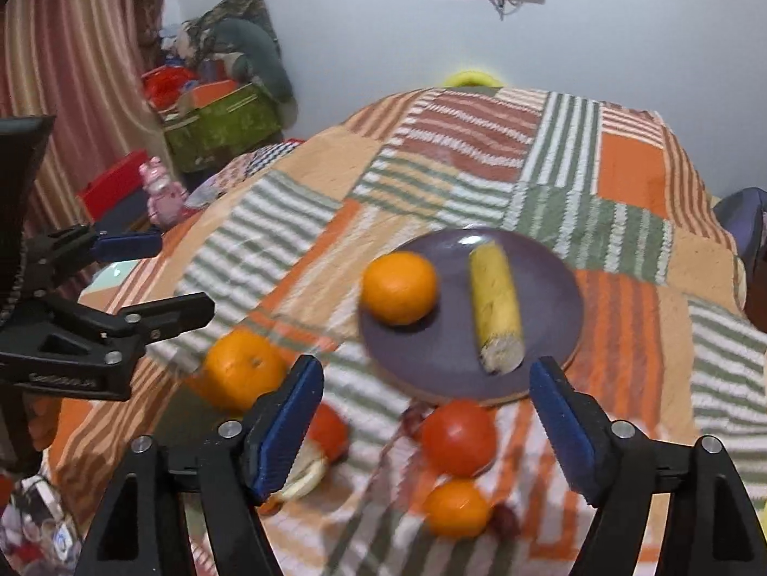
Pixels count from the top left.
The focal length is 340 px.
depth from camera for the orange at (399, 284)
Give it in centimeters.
The depth is 25.8 centimeters.
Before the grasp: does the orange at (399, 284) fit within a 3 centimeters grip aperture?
No.
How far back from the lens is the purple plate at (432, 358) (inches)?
Estimated at 9.8 inches.
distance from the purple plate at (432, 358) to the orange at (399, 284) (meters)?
About 0.062 meters.
